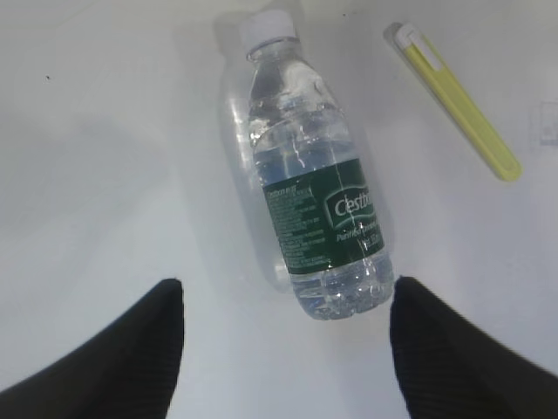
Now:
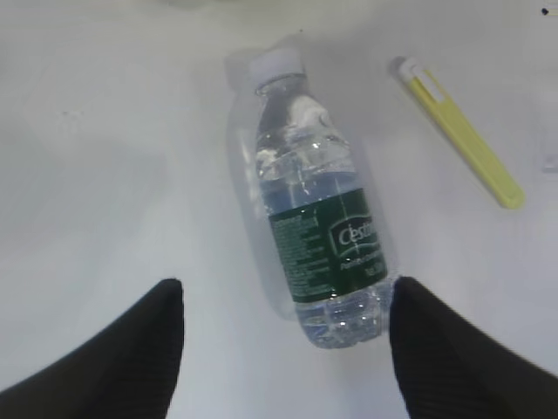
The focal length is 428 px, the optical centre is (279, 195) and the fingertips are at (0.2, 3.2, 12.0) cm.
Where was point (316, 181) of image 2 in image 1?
[311, 151]
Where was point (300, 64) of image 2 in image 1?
[293, 27]
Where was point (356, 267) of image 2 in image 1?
[352, 238]
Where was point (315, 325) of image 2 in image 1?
[311, 296]
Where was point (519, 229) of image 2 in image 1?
[516, 202]
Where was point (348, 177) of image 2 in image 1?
[343, 147]
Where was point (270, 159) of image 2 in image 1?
[263, 128]
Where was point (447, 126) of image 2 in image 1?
[445, 95]
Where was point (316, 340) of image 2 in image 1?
[313, 312]
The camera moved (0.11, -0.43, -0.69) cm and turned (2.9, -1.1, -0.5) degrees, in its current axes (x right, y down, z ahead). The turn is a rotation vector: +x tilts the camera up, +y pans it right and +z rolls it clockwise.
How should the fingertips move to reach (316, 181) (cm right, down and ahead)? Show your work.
Same point in image 1: (311, 151)
Lens distortion: small
Corrected for the turn = (311, 151) rotated by (-2.9, 1.1, 0.5) degrees = (319, 173)
Parallax in y = 173 - 181 = -8 px, too small to triangulate
Estimated depth ≈ 23.7 cm
Right of the camera = (x - centre x) * depth / focal length = (316 - 279) * 23.7 / 428 = 2.0 cm
Down from the camera = (y - centre y) * depth / focal length = (181 - 195) * 23.7 / 428 = -0.8 cm
Offset = (right, down, depth) - fingertips = (2.0, -0.8, 23.7) - (0.2, 3.2, 12.0) = (1.8, -4.0, 11.7) cm
Between the fingers? no
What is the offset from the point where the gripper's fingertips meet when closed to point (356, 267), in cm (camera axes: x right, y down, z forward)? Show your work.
Same point in image 1: (352, 238)
Lens distortion: small
Corrected for the turn = (352, 238) rotated by (-2.9, 1.1, 0.5) degrees = (361, 261)
Parallax in y = 261 - 267 = -6 px, too small to triangulate
Estimated depth ≈ 23.4 cm
Right of the camera = (x - centre x) * depth / focal length = (356 - 279) * 23.4 / 428 = 4.2 cm
Down from the camera = (y - centre y) * depth / focal length = (267 - 195) * 23.4 / 428 = 3.9 cm
Offset = (right, down, depth) - fingertips = (4.2, 3.9, 23.4) - (0.2, 3.2, 12.0) = (4.0, 0.7, 11.4) cm
Between the fingers? no
